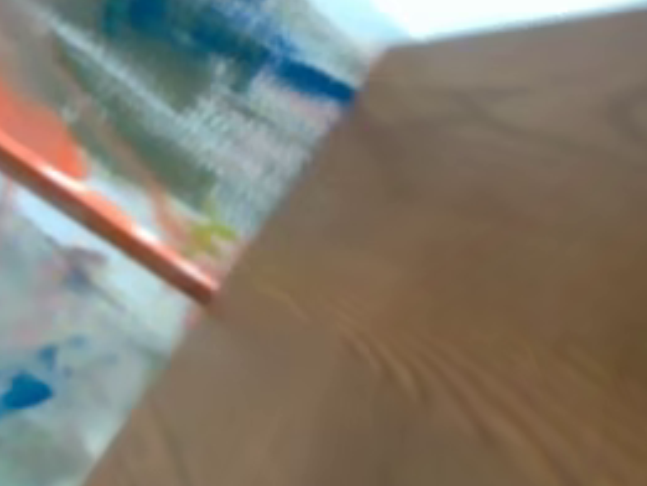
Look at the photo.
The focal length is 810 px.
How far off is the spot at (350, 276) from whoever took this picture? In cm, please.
75.0 cm
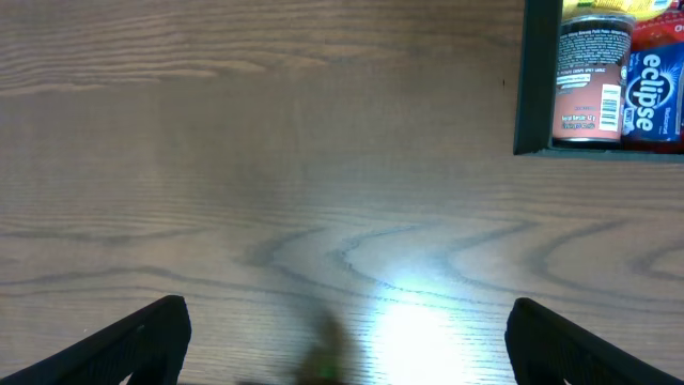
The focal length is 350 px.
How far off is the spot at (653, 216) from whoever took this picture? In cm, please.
33.5 cm
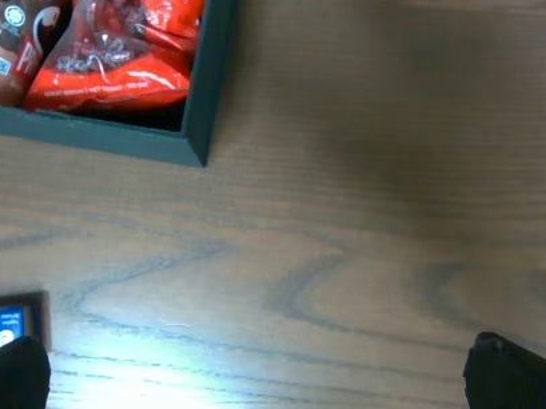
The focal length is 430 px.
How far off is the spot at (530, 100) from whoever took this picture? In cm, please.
31.0 cm
